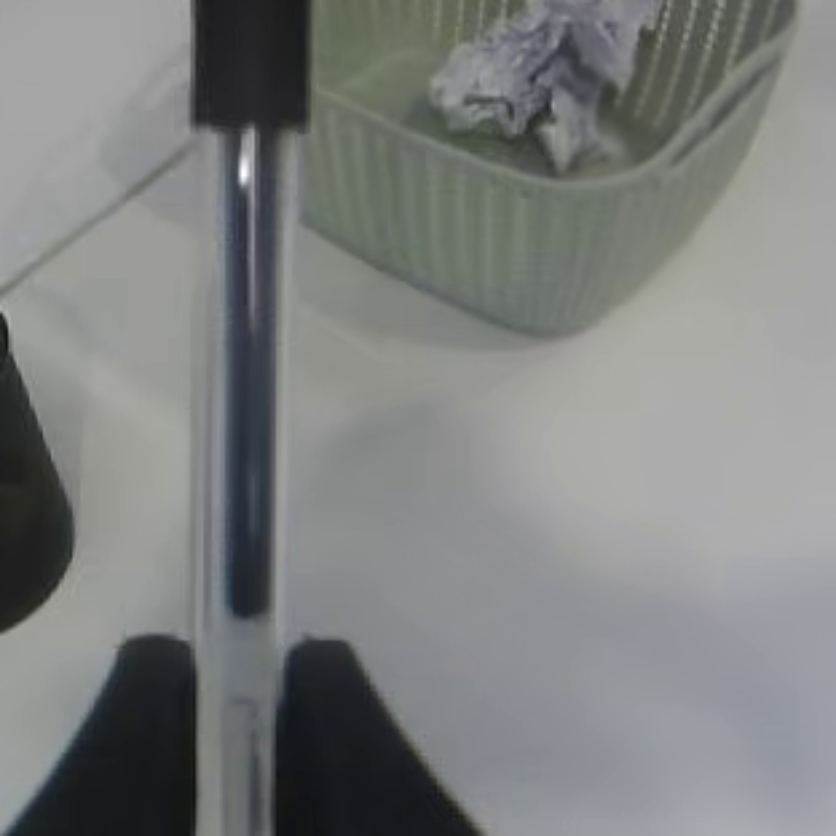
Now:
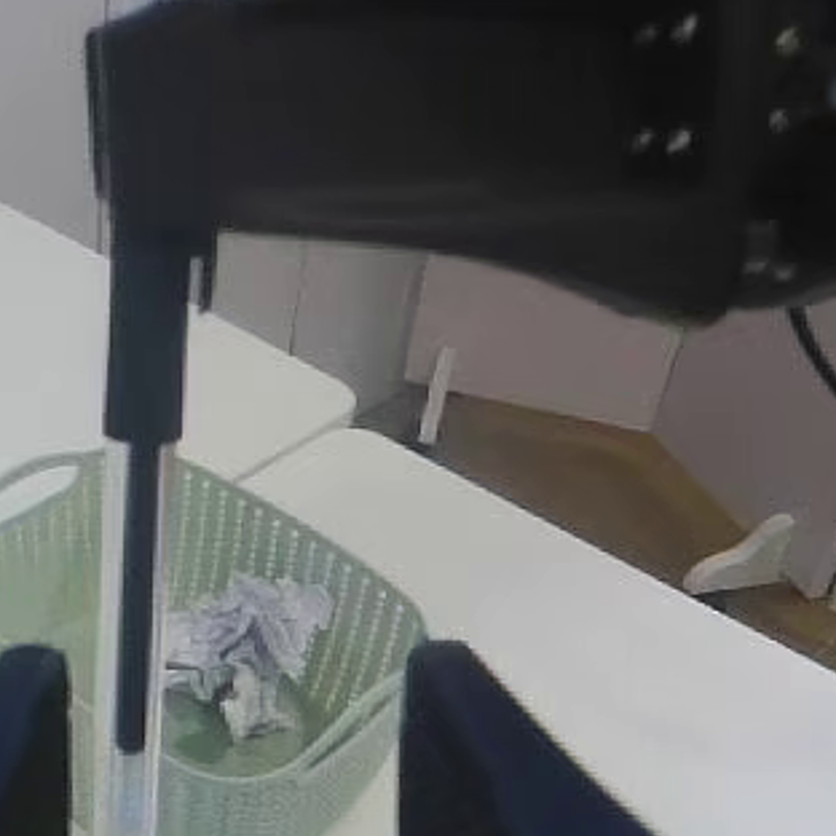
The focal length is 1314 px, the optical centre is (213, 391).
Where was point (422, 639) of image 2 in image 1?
[787, 8]
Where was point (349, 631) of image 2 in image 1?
[684, 25]
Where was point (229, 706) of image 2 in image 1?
[549, 131]
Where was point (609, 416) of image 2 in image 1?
out of view
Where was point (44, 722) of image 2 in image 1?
on the gripper
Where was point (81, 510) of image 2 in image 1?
out of view
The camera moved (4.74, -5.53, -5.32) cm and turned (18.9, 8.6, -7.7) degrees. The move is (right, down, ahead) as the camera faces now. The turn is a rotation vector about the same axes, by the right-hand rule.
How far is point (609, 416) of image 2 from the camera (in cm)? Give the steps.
Match in image 1: out of view, so can't triangulate
Depth by eye ≈ 214.1 cm
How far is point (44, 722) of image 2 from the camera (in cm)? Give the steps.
Match in image 1: it moves with the camera, so can't triangulate
Depth by eye ≈ 10.3 cm
